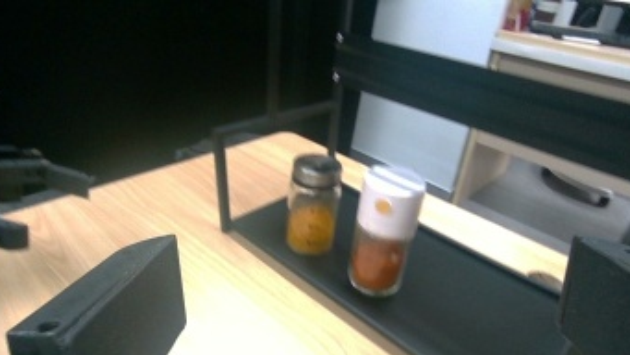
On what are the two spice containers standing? On a black rack shelf.
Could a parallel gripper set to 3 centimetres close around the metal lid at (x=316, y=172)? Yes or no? no
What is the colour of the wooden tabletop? The tabletop is a light brown colour.
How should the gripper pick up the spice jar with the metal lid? It should grasp the jar gently around its body and keep it upright, taking care not to knock the neighbouring container.
